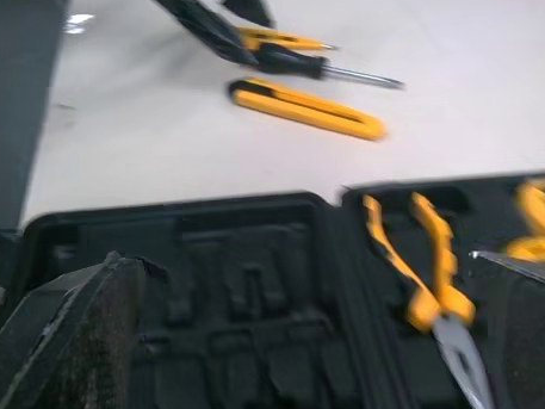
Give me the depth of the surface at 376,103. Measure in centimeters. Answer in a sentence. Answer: Seen from the camera, the surface at 376,103 lies at a depth of 42 cm.
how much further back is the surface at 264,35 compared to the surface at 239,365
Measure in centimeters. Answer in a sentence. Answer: Along the optical axis, the surface at 264,35 is offset behind the surface at 239,365 by 23 cm.
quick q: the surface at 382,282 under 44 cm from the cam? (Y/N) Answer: Y
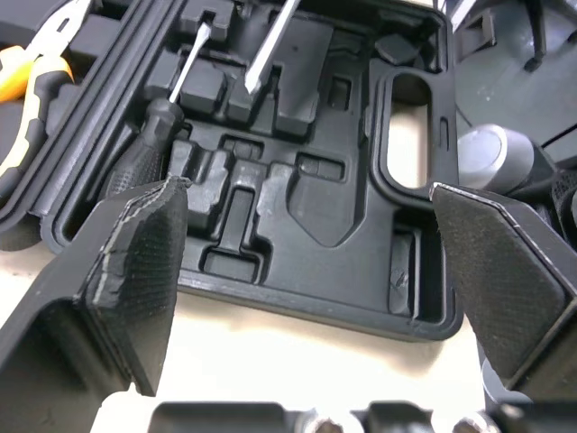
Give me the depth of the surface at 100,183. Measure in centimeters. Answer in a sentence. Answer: Seen from the camera, the surface at 100,183 lies at a depth of 17 cm.
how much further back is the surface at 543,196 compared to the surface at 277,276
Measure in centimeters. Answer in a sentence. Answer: Along the optical axis, the surface at 543,196 is offset behind the surface at 277,276 by 18 cm.
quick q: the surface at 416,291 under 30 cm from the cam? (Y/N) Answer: Y
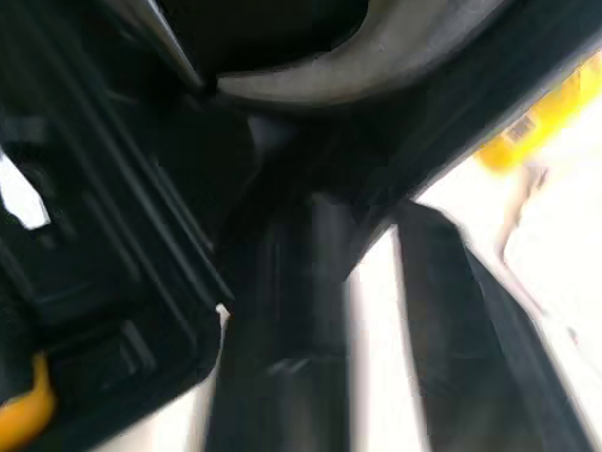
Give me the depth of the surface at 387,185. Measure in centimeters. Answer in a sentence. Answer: Seen from the camera, the surface at 387,185 lies at a depth of 9 cm.
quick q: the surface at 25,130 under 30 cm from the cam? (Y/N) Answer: Y
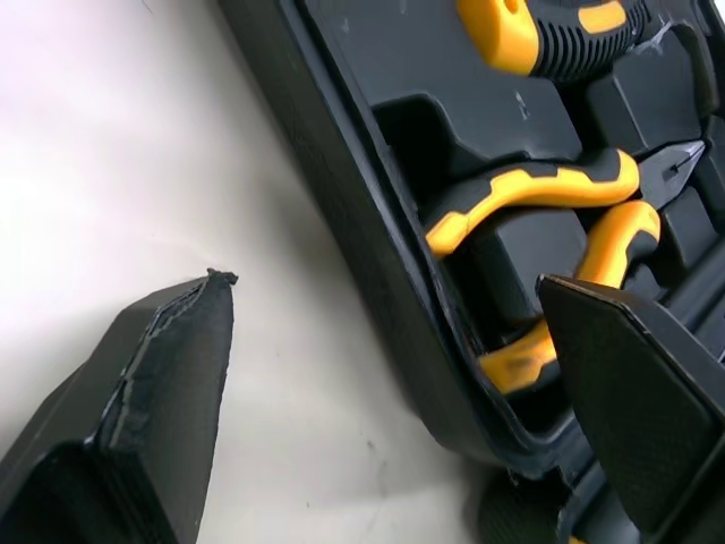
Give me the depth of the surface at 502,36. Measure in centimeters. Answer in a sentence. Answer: Seen from the camera, the surface at 502,36 lies at a depth of 12 cm.
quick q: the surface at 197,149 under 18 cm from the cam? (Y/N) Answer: Y
